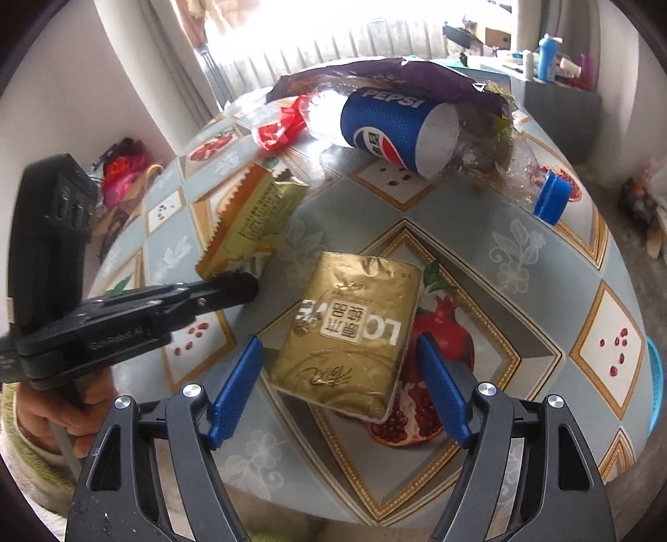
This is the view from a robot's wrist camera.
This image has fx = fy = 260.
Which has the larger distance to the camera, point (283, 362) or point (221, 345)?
Point (221, 345)
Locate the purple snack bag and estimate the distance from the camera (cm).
(376, 74), 12.9 cm
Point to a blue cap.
(552, 198)
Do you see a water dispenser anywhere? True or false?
False
